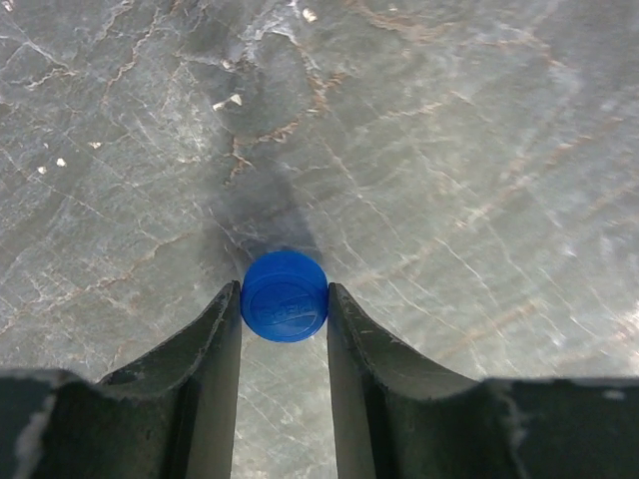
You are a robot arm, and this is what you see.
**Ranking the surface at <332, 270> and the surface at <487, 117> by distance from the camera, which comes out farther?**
surface at <332, 270>

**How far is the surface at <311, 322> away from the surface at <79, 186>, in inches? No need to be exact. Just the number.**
4

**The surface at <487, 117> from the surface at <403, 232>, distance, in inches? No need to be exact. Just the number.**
2

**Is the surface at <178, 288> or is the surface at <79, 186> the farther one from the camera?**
surface at <178, 288>

